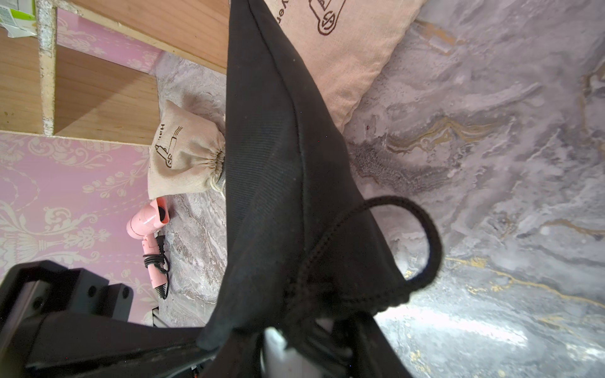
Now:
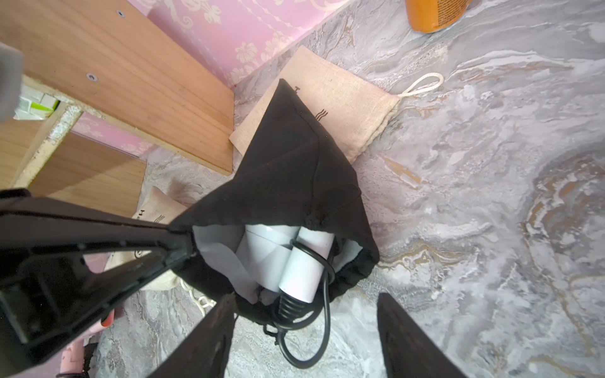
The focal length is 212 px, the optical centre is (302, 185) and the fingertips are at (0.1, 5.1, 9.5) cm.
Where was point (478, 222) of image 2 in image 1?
[523, 84]
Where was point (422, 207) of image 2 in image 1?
[452, 77]
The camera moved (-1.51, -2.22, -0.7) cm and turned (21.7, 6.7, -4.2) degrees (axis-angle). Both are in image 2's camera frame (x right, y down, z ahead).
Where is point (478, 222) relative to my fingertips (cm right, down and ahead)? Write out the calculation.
In image 1: (523, 84)
Lens distortion: small, but non-square pixels can throw off triangulation
Estimated depth ≈ 18.2 cm
Right of the camera ≈ 15.1 cm
Down from the camera ≈ 2.9 cm
Offset = (right, down, depth) - fingertips = (15.1, 2.9, 18.2) - (0.1, 5.1, 9.5) = (15.0, -2.2, 8.7) cm
Between the fingers? no
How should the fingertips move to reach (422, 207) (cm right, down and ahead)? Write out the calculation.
In image 1: (452, 77)
Lens distortion: small, but non-square pixels can throw off triangulation
Estimated depth ≈ 20.8 cm
Right of the camera ≈ 11.8 cm
Down from the camera ≈ 2.0 cm
Offset = (right, down, depth) - fingertips = (11.8, 2.0, 20.8) - (0.1, 5.1, 9.5) = (11.7, -3.1, 11.3) cm
Between the fingers? no
